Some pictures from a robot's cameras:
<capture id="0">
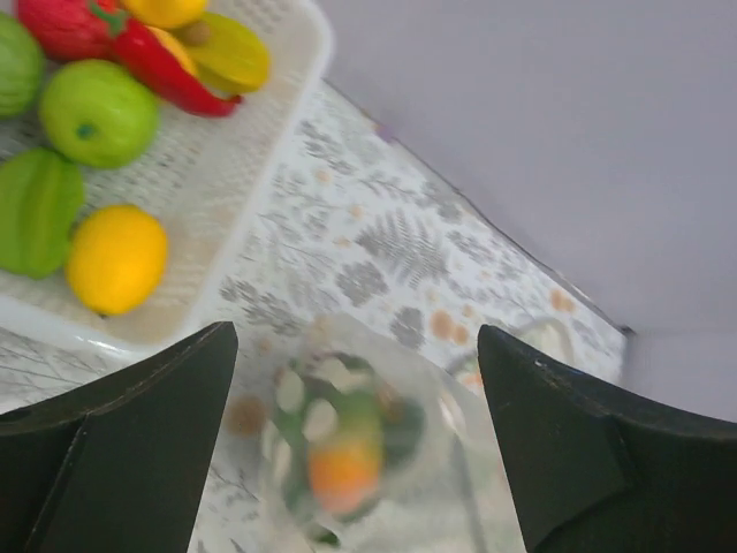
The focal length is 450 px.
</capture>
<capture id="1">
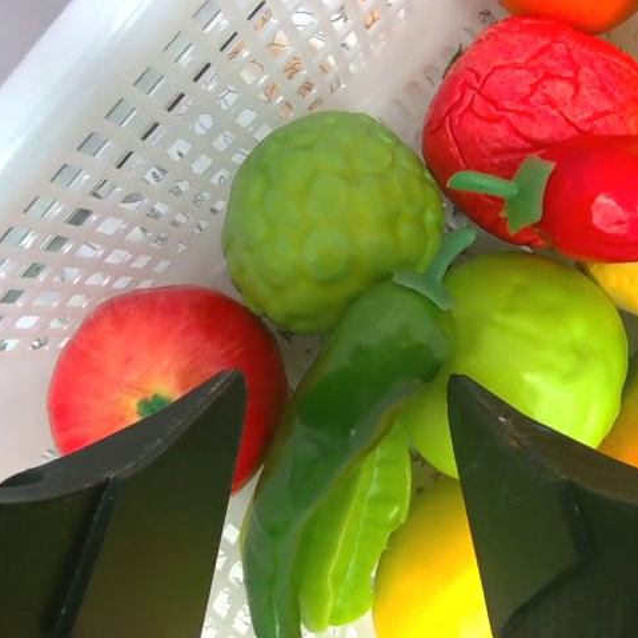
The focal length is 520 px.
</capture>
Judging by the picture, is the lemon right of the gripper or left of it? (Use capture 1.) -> right
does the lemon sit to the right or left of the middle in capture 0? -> left
